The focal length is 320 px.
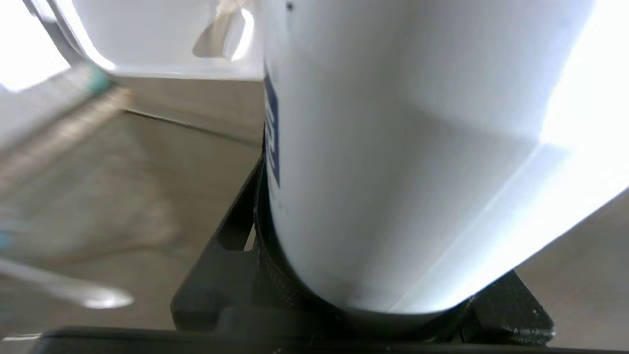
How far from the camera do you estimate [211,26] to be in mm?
238

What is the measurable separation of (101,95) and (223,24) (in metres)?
0.62

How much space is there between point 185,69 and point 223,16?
0.218 ft

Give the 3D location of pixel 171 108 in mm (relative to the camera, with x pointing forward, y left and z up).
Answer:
(679, 312, 148)

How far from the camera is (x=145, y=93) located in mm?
677

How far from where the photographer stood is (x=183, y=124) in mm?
690

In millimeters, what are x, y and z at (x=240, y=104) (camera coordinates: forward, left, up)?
(612, 147, 140)

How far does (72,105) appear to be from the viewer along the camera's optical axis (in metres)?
0.67

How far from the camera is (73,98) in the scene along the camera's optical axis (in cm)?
66.3

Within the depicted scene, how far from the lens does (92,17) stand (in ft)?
0.83

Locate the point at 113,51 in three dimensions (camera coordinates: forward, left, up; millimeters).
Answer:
(274, 177, 110)

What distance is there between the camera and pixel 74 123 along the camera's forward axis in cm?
67.8

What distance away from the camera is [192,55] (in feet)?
0.86

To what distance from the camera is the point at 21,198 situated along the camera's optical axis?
0.62 metres

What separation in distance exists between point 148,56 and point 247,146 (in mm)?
380

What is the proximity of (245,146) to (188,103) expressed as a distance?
0.15 metres
